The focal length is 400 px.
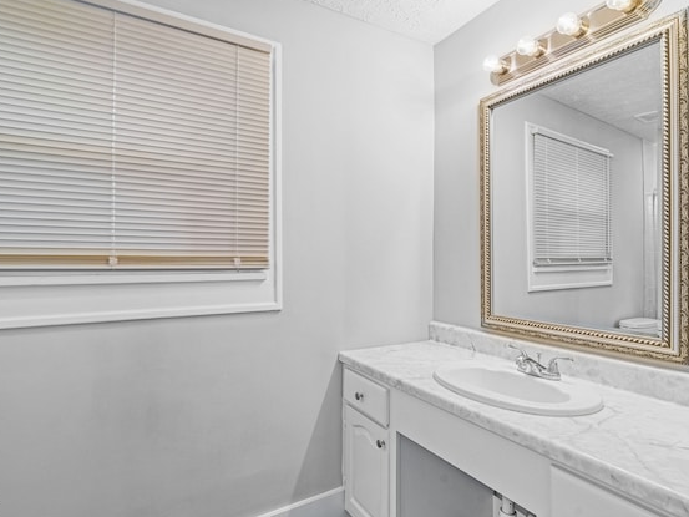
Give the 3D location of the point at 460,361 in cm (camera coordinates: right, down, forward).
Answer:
(50, 45, 174)

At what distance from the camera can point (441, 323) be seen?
85.0 inches

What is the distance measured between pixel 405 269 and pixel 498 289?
0.48m

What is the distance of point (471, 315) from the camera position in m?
1.99

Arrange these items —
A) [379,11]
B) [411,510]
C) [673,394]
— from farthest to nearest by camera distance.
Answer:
[379,11] > [411,510] > [673,394]

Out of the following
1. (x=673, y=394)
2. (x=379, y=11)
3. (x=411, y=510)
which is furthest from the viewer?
(x=379, y=11)

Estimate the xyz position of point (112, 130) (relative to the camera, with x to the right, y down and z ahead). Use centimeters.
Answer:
(-84, -46, 144)

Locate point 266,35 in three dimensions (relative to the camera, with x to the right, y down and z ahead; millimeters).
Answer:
(-341, -967, 1739)

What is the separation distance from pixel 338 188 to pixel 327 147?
197mm

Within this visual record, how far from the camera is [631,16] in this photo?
4.45 feet

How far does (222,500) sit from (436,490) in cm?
88

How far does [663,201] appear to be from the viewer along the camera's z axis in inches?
51.1

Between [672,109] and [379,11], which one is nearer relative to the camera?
[672,109]

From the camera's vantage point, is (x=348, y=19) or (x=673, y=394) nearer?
(x=673, y=394)

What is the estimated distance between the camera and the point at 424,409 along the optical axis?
142cm

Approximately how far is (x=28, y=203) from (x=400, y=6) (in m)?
1.73

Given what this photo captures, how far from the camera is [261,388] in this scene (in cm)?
173

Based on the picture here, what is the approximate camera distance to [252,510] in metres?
1.72

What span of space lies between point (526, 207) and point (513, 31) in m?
0.78

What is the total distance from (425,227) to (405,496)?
127 cm

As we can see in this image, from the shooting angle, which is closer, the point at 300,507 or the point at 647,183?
the point at 647,183

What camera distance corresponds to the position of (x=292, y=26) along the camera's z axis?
1800 mm

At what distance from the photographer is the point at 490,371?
5.34ft
